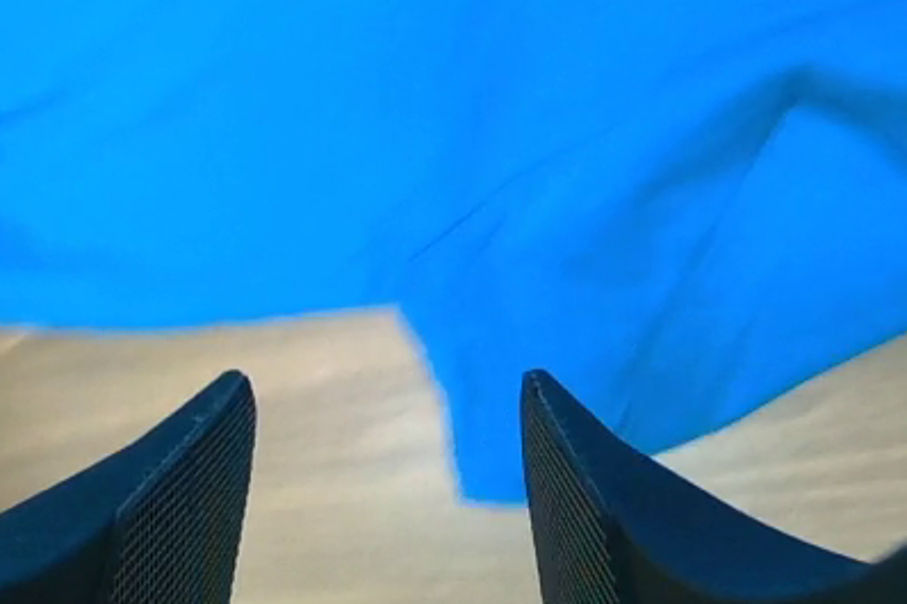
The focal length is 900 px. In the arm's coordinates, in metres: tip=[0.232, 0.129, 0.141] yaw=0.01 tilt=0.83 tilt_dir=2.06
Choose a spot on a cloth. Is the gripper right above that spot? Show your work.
Cloth: pixel (657, 55)
Where the gripper would land: (599, 280)
Error right in the picture: about 0.016 m
Error up in the picture: about 0.064 m
Picture right, in the arm's axes = (cos(yaw), sin(yaw)) = (cos(0.01), sin(0.01)) = (1.000, 0.010)
Picture up, in the arm's axes = (-sin(yaw), cos(yaw)) = (-0.010, 1.000)
Move = error right * picture right + error up * picture up = 0.016 * (1.000, 0.010) + 0.064 * (-0.010, 1.000) = (0.015, 0.064) m
New position = tip + move = (0.232, 0.129) + (0.015, 0.064) = (0.247, 0.193) m
Length of the move = sqrt(0.015^2 + 0.064^2) = 0.066 m
Lined up (within 0.02 m)? 0.066 >= 0.02, so no
